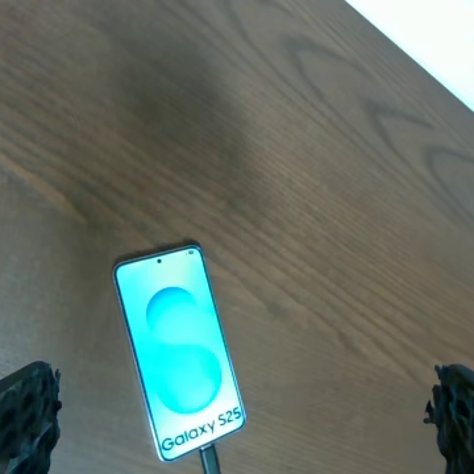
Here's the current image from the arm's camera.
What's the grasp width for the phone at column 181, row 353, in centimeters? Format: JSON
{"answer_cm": 6.7}
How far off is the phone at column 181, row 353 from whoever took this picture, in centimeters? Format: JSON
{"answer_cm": 31.5}
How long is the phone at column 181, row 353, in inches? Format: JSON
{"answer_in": 5.8}
